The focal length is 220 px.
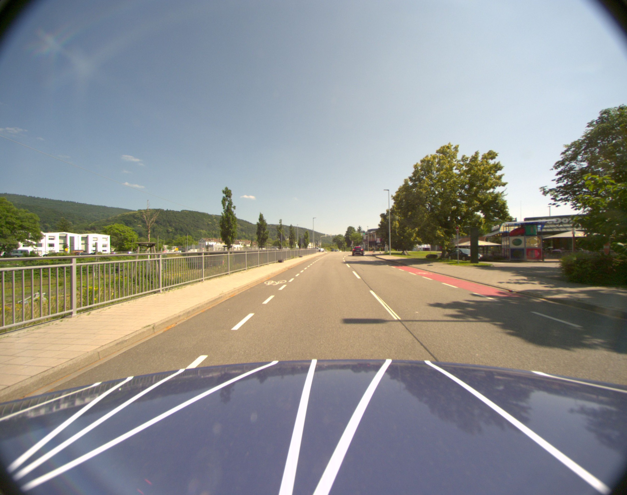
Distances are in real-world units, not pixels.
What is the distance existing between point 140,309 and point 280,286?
513cm

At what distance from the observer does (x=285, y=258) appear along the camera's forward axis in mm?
26079

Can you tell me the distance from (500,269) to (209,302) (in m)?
17.8

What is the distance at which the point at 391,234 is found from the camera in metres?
40.9

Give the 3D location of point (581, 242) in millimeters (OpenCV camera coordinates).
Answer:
(11361, -306, 9384)

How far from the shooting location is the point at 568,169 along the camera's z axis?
14.3 metres

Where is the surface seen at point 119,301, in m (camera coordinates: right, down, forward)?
(-6.07, 1.58, 6.83)

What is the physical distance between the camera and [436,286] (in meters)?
9.17

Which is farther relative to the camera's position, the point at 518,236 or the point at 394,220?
the point at 394,220

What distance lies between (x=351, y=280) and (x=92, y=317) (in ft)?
29.8

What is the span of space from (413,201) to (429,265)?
6.20 metres

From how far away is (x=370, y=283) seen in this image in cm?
985

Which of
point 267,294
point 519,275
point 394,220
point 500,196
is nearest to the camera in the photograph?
point 267,294

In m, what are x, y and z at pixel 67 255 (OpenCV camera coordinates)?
(-71.22, 1.67, 63.47)

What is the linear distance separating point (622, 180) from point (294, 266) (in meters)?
21.8

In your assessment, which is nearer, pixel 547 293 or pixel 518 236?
pixel 547 293

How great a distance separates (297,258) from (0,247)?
75.7 meters

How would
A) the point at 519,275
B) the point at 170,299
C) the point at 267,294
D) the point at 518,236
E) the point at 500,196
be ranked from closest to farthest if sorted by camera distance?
1. the point at 170,299
2. the point at 267,294
3. the point at 519,275
4. the point at 500,196
5. the point at 518,236

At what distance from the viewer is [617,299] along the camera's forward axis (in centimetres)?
601

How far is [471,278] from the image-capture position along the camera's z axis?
36.0 feet

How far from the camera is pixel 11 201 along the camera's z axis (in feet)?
190

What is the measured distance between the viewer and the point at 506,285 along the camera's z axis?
351 inches

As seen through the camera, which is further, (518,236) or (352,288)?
(518,236)
